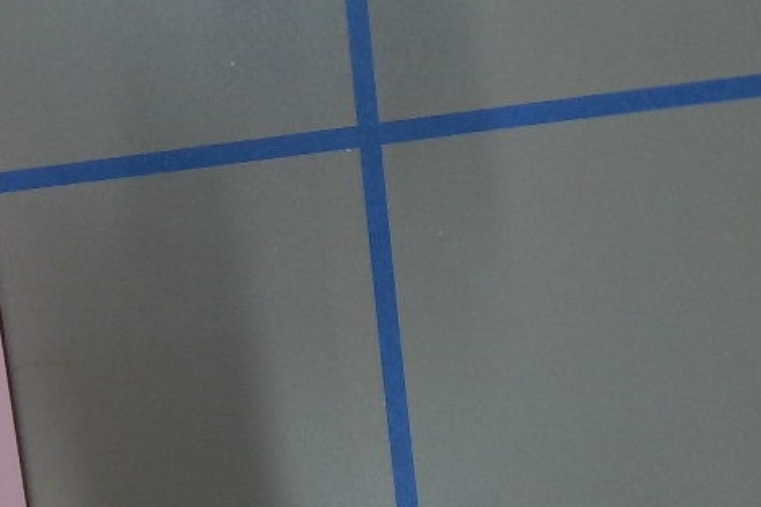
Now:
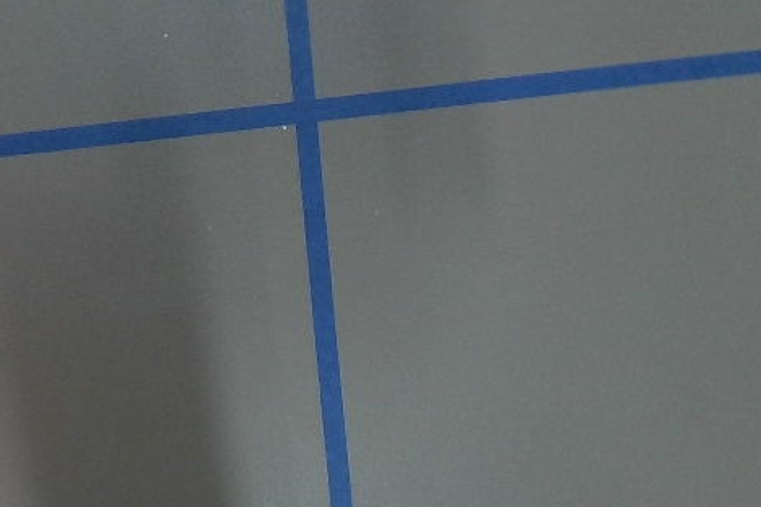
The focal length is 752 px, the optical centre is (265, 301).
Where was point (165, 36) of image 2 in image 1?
[231, 65]
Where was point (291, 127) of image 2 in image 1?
[356, 150]
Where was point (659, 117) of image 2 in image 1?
[722, 135]
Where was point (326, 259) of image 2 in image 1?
[390, 279]
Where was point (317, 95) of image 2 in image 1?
[381, 119]
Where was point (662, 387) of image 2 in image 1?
[732, 404]
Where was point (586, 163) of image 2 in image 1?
[649, 181]
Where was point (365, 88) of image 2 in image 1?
[427, 111]
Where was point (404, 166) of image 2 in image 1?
[467, 187]
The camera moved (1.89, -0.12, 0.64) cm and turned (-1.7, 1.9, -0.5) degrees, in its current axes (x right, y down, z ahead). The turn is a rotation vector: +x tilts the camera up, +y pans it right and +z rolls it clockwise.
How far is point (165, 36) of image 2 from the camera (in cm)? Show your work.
Match in image 1: (231, 65)
Lens distortion: small
Without the rotation = (231, 65) rotated by (1.7, -1.9, 0.5) degrees = (208, 39)
Shift in x = 208 - 165 = 43 px
Pixels from centre = 208 - 265 = -57 px
Depth = (focal length × move right - pixels from centre × move ahead) / shift = (752 × 1.89 - (-57) × 0.64) / 43 = (1421.28 - (-36.48)) / 43 = 1457.76 / 43 = 33.9 cm
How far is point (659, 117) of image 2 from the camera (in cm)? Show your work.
Match in image 1: (722, 135)
Lens distortion: small
Without the rotation = (722, 135) rotated by (1.7, -1.9, 0.5) degrees = (693, 119)
Shift in x = 693 - 659 = 34 px
Pixels from centre = 693 - 265 = 428 px
Depth = (focal length × move right - pixels from centre × move ahead) / shift = (752 × 1.89 - 428 × 0.64) / 34 = (1421.28 - 273.92) / 34 = 1147.36 / 34 = 33.7 cm
